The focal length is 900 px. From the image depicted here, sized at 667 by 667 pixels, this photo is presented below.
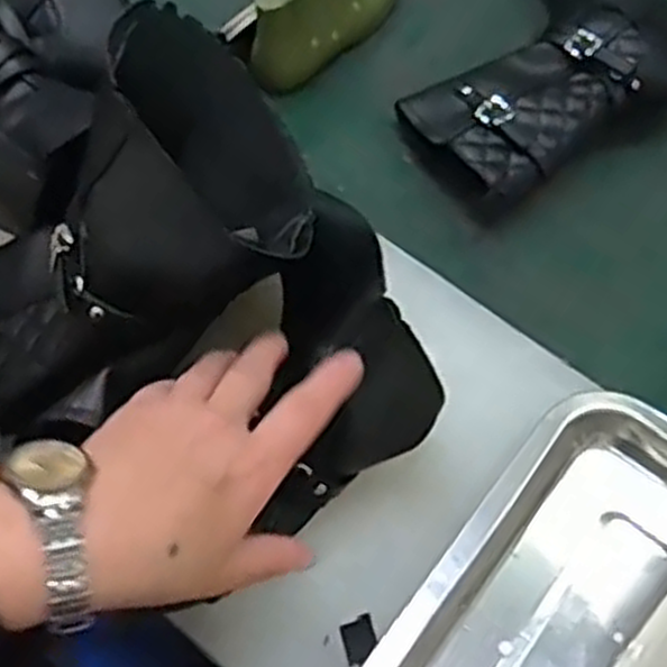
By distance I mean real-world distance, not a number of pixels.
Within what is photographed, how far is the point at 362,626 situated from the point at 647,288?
0.990ft

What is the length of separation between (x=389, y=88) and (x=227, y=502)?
418 millimetres

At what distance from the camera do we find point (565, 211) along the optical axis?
61.5cm

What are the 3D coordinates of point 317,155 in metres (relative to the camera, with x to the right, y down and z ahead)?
(-0.012, -0.123, 0.625)

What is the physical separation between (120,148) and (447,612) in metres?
0.260

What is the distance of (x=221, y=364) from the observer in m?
0.400

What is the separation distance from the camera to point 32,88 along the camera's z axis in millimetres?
473

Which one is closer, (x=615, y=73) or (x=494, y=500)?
(x=494, y=500)

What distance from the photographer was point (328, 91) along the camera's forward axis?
662 millimetres

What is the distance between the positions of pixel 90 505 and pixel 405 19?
0.509 meters

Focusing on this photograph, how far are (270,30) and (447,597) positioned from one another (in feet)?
1.280

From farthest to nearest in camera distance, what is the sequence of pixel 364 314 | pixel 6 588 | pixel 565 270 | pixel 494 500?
pixel 565 270 → pixel 494 500 → pixel 364 314 → pixel 6 588

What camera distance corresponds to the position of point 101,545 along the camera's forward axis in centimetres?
30.7

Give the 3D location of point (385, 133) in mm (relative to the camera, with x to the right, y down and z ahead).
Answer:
(36, -141, 641)

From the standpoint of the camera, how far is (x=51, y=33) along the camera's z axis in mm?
533

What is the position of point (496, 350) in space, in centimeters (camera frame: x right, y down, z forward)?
(9.0, 1.0, 50.9)

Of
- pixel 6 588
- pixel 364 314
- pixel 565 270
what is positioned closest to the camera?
pixel 6 588

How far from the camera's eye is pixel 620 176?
629 mm

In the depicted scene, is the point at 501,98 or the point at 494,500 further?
the point at 501,98

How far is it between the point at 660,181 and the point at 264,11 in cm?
29.2

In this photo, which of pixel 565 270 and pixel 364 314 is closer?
pixel 364 314

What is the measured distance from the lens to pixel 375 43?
2.255ft

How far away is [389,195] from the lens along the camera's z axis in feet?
2.001
